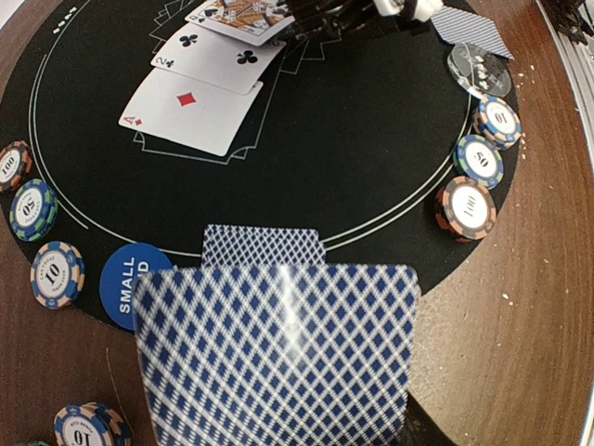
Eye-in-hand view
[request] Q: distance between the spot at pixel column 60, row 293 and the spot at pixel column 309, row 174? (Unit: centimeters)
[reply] approximately 16.4 cm
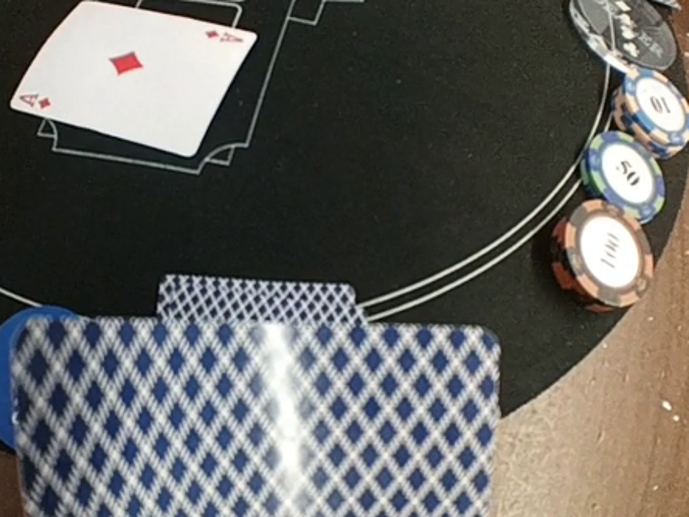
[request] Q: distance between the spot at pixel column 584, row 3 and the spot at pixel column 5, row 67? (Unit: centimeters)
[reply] approximately 26.7 cm
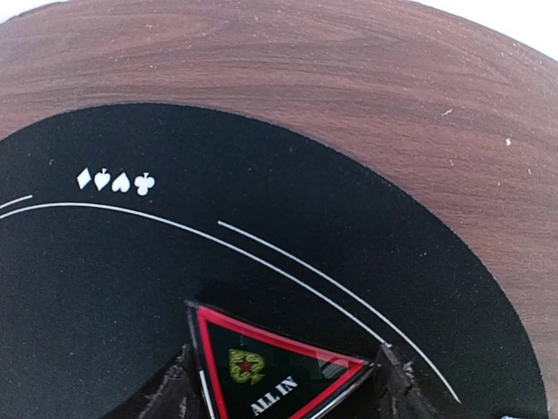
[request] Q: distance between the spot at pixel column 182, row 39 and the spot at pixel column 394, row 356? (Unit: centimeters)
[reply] approximately 17.3 cm
